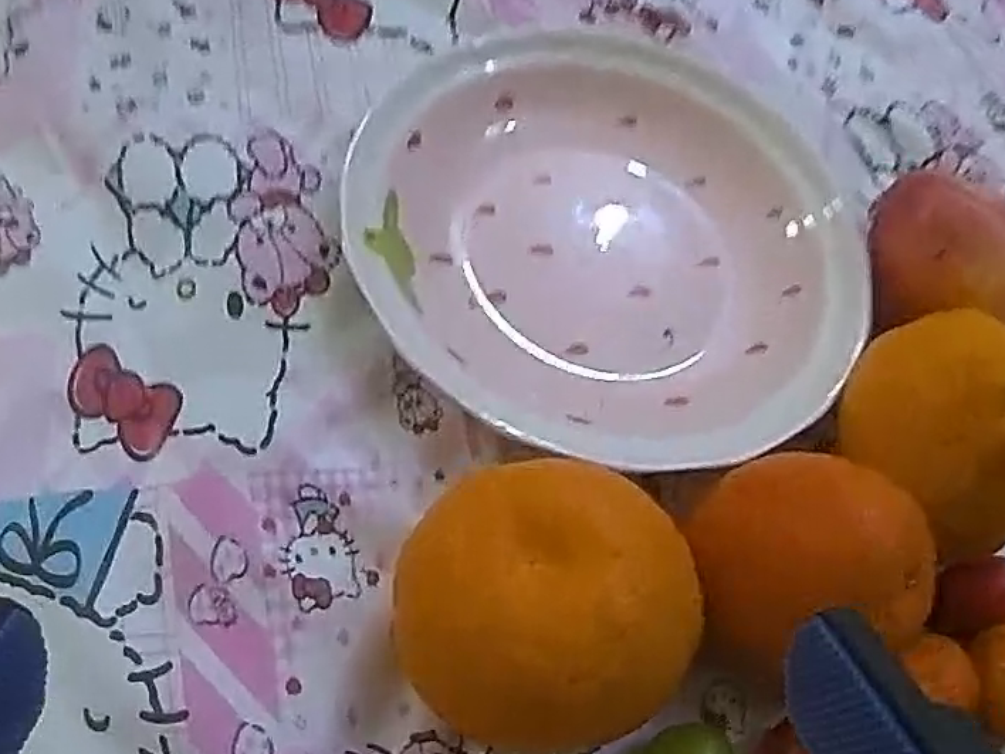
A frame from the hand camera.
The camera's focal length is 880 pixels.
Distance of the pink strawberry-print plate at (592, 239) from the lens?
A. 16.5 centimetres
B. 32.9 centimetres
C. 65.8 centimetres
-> B
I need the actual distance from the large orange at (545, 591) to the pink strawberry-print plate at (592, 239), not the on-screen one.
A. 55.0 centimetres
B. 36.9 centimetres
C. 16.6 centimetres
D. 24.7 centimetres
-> C
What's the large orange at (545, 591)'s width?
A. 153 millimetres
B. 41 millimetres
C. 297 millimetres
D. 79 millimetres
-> D
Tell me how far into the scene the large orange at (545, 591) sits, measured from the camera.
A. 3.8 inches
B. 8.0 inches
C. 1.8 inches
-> B
